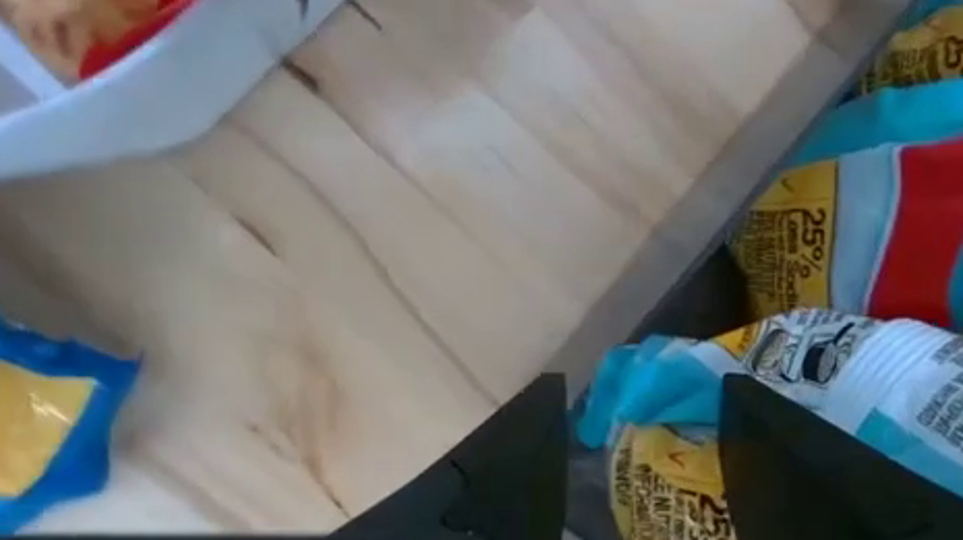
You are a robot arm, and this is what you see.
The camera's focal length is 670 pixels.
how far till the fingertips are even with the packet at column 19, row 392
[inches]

0.9 inches.

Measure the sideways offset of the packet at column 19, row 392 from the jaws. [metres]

0.124 metres left.

